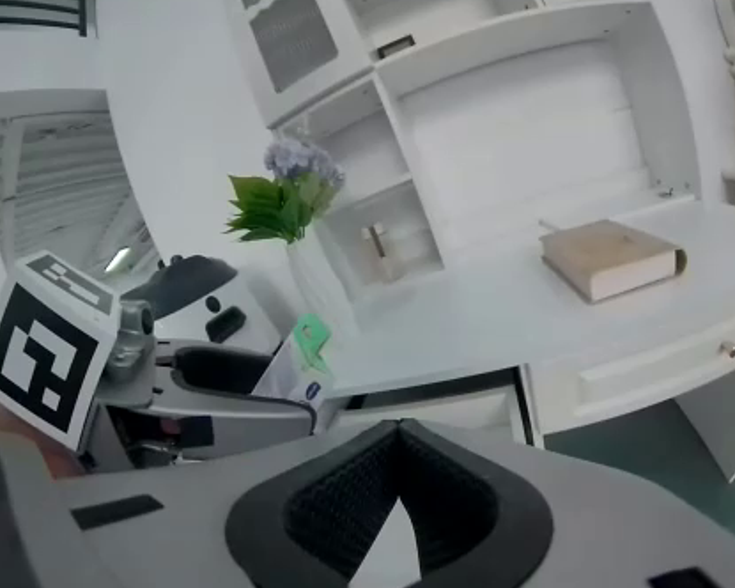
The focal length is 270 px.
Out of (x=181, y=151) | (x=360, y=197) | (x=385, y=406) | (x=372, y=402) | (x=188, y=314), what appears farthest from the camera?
(x=181, y=151)

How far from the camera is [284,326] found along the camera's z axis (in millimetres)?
1191

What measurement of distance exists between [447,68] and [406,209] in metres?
0.43

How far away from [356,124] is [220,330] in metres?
0.75

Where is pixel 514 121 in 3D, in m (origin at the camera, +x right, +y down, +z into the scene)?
(0.414, -0.506, 0.620)

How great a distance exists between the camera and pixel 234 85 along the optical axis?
81.4 centimetres

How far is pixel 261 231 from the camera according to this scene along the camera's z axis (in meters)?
0.44

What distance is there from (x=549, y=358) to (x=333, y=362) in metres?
0.34

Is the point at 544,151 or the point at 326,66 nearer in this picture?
the point at 326,66

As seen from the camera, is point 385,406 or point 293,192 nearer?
point 293,192

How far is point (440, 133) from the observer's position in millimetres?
700

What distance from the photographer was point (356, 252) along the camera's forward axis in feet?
2.56

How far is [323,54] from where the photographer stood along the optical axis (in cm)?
48.9

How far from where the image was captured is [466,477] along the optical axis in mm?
66

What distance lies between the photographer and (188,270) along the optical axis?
2.479 feet

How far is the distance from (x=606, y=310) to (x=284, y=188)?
50.1 centimetres

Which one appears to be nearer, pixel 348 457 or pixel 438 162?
pixel 348 457

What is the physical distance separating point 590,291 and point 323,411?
19.91 inches

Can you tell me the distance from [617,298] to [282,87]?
2.604ft

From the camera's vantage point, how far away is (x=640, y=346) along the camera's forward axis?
0.23m

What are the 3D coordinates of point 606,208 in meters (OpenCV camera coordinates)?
(0.651, -0.238, 0.544)

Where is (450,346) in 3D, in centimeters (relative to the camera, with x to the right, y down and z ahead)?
(11.5, 7.4, 35.8)

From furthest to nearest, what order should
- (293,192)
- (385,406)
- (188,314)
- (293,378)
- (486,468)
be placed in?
(188,314) > (385,406) > (293,192) > (293,378) > (486,468)
